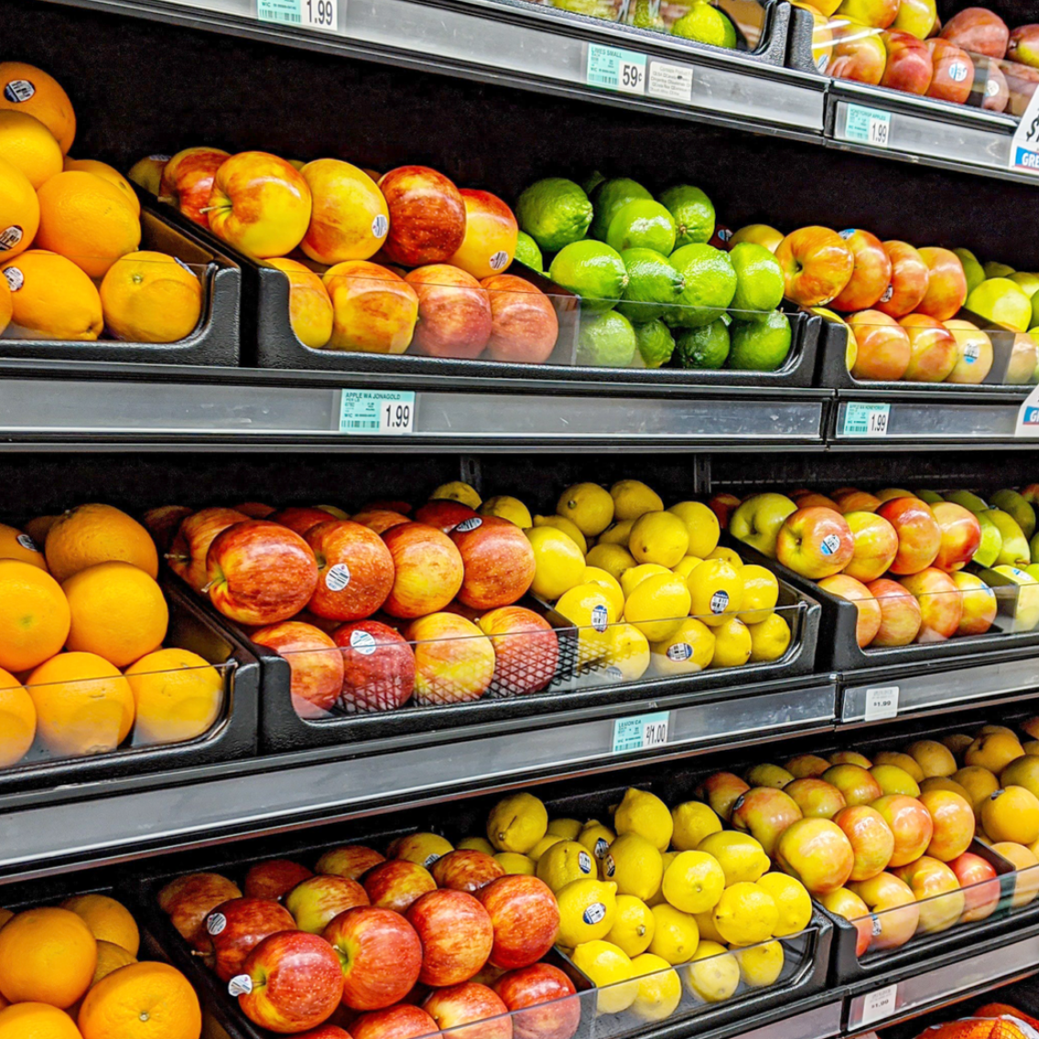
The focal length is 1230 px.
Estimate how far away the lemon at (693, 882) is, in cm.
167.3
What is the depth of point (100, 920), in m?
1.36
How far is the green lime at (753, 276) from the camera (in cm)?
170.3
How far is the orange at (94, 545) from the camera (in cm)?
130.4
